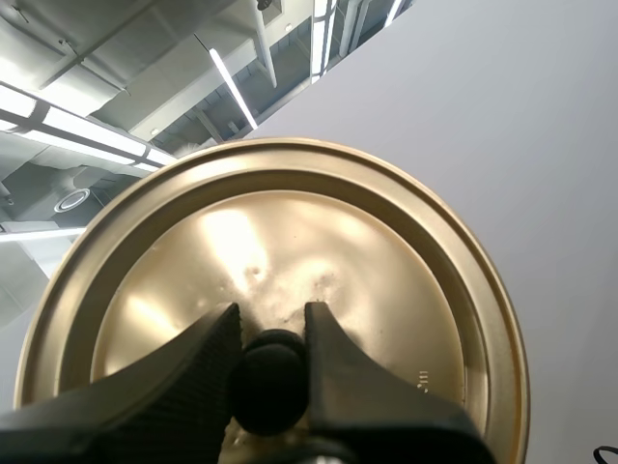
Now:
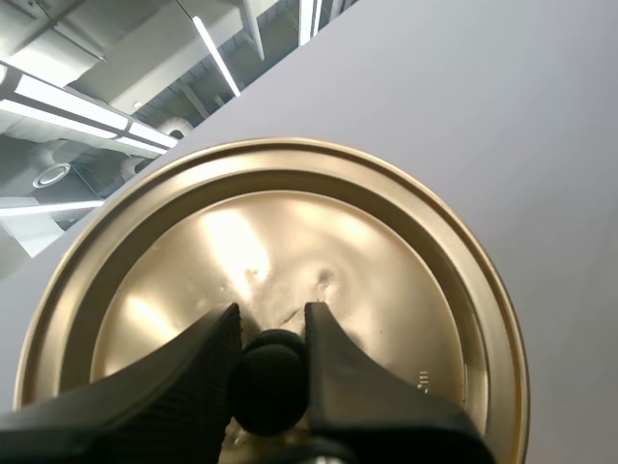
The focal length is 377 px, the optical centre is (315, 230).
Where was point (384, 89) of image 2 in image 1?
[395, 119]
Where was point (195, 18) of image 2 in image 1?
[211, 50]
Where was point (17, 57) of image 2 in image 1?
[46, 91]
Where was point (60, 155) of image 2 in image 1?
[80, 180]
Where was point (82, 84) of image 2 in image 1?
[104, 114]
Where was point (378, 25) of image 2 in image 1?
[387, 60]
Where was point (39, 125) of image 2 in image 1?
[62, 152]
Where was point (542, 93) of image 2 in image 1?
[547, 120]
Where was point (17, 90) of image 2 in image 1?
[45, 121]
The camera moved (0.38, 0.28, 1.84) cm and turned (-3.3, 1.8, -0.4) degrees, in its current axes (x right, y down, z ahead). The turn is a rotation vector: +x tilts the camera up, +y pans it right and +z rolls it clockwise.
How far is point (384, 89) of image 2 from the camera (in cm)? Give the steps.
Match in image 1: (395, 119)
Lens distortion: small
Corrected for the turn = (395, 119) rotated by (3.3, -1.8, 0.4) degrees = (385, 96)
Disparity in y = 96 − 89 = 7 px, too small to triangulate
Estimated depth ≈ 45.7 cm
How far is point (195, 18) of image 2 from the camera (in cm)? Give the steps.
Match in image 1: (211, 50)
Lens distortion: small
Corrected for the turn = (211, 50) rotated by (3.3, -1.8, 0.4) degrees = (196, 20)
Disparity in y = 20 − 18 = 2 px, too small to triangulate
Estimated depth ≈ 258.8 cm
